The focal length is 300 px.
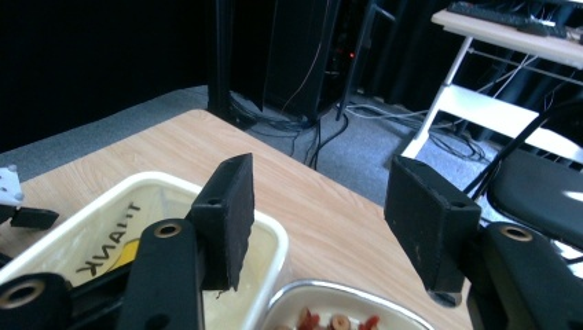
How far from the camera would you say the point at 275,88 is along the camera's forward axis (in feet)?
5.405

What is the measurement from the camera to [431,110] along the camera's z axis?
1.740m

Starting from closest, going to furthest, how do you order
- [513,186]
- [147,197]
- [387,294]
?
[147,197] → [387,294] → [513,186]

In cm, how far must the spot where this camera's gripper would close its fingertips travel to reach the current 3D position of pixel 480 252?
5.8

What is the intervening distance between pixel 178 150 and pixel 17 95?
112.8 centimetres

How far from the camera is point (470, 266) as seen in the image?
2.78 inches

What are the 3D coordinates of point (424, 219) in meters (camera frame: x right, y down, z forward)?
(0.036, 0.015, 0.080)

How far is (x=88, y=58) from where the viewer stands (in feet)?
4.329

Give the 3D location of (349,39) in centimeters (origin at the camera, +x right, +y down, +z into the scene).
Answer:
(35.7, -76.0, 180.5)

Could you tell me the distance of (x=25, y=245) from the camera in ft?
1.173

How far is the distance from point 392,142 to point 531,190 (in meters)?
1.007

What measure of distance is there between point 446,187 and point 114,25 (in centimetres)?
163.9

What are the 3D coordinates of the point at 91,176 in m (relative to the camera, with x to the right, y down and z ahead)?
(-0.307, 0.018, 0.458)

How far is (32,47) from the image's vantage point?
114.6cm

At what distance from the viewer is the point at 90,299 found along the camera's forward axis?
0.200ft

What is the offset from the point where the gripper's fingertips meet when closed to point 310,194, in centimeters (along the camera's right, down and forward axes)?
(2.3, 4.3, 38.1)

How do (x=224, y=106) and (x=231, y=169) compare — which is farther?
(x=224, y=106)

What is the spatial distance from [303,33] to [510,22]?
882 millimetres

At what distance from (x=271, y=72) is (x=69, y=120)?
3.286 feet

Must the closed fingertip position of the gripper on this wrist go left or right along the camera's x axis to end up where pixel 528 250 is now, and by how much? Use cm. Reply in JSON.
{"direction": "right", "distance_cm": 3.9}

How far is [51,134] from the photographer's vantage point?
4.454 feet

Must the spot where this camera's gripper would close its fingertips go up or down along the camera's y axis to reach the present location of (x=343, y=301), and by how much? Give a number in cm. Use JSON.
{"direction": "down", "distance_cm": 10.0}

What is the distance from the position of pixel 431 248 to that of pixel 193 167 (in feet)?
1.558

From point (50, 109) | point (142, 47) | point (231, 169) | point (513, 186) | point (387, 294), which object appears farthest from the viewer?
point (142, 47)

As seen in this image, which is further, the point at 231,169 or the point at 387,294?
the point at 387,294

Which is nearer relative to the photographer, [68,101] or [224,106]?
[68,101]

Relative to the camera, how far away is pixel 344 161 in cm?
162.4
